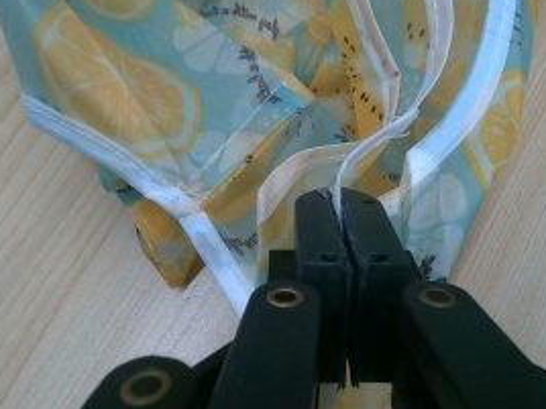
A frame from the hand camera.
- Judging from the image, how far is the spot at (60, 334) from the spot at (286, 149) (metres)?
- 0.116 m
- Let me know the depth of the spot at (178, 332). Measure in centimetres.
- 17.3 cm
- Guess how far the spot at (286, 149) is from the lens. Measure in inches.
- 5.9 in
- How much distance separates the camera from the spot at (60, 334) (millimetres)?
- 177 mm
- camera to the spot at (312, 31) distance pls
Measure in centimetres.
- 19.6 cm
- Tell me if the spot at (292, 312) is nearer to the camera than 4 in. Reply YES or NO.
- YES
